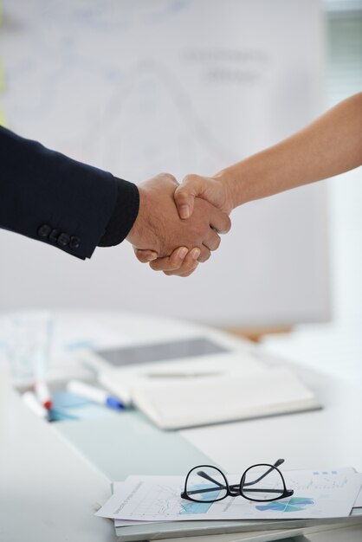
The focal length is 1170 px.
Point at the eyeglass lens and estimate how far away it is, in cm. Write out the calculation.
Position in the image: (261, 483)
Endpoints: (240, 484), (283, 483)
Size in the image = √((283 - 240)² + (484 - 483)²) = 43 px
Real size ≈ 5.5 cm
Distance from the camera = focal length × real size / size in the image = 1170 × 5.5 / 43 = 149.7 cm
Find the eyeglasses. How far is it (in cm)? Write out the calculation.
Position in the image: (247, 487)
Endpoints: (184, 486), (292, 489)
Size in the image = √((292 - 184)² + (489 - 486)²) = 108 px
Real size ≈ 13.8 cm
Distance from the camera = focal length × real size / size in the image = 1170 × 13.8 / 108 = 149.5 cm
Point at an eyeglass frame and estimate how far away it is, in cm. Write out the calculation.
Position in the image: (239, 486)
Endpoints: (184, 488), (284, 481)
Size in the image = √((284 - 184)² + (488 - 481)²) = 100 px
Real size ≈ 12.7 cm
Distance from the camera = focal length × real size / size in the image = 1170 × 12.7 / 100 = 148.6 cm
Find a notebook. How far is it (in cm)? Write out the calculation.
Position in the image: (221, 396)
Endpoints: (132, 402), (311, 391)
Size in the image = √((311 - 132)² + (402 - 391)²) = 179 px
Real size ≈ 28.3 cm
Distance from the camera = focal length × real size / size in the image = 1170 × 28.3 / 179 = 185.0 cm
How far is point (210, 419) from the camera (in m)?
1.795
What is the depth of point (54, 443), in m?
1.698
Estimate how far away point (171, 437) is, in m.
1.752
